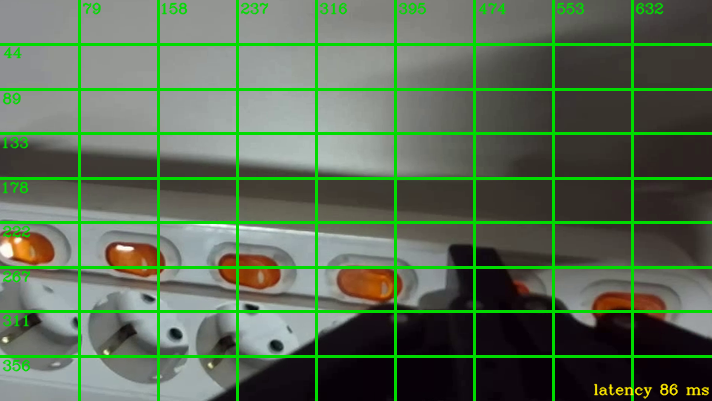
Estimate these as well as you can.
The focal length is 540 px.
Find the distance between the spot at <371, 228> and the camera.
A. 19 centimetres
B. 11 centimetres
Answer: A.
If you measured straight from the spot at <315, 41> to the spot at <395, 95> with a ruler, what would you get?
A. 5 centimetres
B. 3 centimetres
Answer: B.
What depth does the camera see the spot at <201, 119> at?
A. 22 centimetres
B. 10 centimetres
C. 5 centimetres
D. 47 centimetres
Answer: A.
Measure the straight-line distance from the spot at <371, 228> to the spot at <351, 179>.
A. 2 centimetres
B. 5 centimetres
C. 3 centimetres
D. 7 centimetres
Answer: C.
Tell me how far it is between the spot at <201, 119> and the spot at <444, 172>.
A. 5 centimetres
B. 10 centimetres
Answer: B.
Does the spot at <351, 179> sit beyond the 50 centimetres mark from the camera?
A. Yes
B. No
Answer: B.
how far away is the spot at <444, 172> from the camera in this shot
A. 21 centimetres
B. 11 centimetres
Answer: A.
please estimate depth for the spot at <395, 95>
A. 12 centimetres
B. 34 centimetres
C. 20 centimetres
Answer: C.
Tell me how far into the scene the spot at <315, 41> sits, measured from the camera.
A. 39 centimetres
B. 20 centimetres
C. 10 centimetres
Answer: B.
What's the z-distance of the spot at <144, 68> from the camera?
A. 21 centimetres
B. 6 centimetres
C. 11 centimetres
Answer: A.
